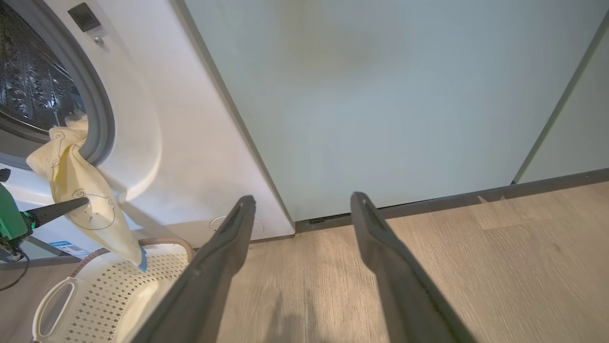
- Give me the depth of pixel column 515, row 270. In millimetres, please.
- 398 millimetres.
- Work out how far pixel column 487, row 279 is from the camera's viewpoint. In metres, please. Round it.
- 0.40 metres.
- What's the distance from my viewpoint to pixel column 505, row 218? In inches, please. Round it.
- 18 inches.
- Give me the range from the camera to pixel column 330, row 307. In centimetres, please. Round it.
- 43 centimetres.
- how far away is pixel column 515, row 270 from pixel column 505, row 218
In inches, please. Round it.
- 4 inches.
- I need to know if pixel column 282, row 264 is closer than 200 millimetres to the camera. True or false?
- False.
